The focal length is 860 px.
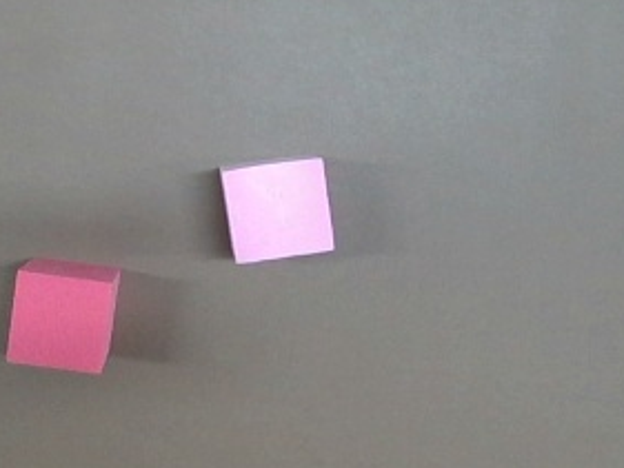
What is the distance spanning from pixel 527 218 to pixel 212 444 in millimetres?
273

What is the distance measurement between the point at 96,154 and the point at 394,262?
21.8 cm

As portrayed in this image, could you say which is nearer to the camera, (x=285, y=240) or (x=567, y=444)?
(x=285, y=240)

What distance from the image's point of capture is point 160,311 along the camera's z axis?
1.945 ft

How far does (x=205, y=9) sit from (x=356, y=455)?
330mm

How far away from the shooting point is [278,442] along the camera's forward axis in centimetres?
61.6

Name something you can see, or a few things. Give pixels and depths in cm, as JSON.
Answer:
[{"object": "pink block", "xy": [276, 209], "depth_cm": 53.2}, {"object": "red block", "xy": [65, 313], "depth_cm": 52.5}]

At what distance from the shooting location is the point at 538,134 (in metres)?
0.607

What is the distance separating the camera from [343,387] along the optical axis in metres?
0.616

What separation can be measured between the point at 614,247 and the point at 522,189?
0.257 feet

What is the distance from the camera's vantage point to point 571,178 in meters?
0.614

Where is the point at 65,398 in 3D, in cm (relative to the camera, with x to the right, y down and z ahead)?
(-17.4, 11.6, 59.3)

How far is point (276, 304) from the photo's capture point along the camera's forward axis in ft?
1.975

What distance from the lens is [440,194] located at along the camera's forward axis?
0.605 meters

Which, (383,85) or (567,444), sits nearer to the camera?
(383,85)

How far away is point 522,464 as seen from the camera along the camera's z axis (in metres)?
0.639

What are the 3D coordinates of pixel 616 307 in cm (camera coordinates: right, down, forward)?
(21.5, 5.2, 63.1)

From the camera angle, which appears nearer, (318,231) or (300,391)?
(318,231)
